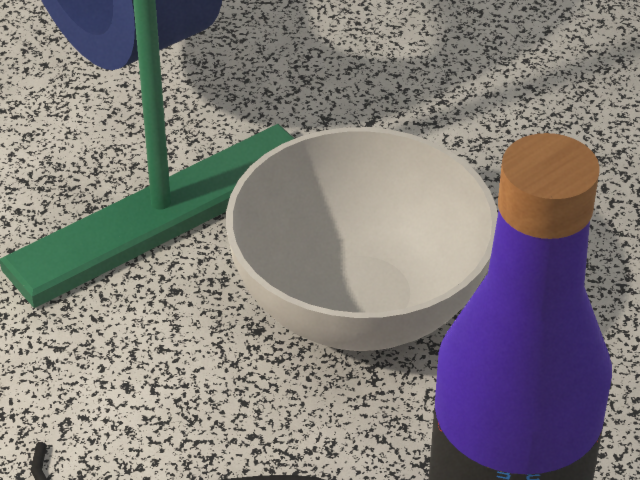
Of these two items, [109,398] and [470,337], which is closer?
[470,337]

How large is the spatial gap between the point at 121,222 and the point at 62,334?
6.6 centimetres

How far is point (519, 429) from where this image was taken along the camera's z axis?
594 mm

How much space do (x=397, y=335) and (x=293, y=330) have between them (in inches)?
1.85

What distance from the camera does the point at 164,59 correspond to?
94.8 cm

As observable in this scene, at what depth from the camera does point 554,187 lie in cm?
54.2

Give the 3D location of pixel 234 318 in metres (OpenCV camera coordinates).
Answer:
(-0.039, 0.036, 0.816)

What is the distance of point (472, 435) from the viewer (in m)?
0.61

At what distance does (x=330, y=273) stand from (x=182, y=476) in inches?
5.17

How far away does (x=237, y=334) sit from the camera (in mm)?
809

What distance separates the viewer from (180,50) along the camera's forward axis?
0.95 metres

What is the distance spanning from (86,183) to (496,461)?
34.0 centimetres

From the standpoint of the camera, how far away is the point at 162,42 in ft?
2.68

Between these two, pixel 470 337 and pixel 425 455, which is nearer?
pixel 470 337

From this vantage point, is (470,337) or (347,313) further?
(347,313)

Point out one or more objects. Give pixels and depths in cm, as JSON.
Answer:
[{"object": "bottle", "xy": [528, 333], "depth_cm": 57.8}]

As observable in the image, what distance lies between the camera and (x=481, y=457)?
0.61m

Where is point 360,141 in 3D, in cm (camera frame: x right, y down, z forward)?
(1.9, -4.6, 83.3)
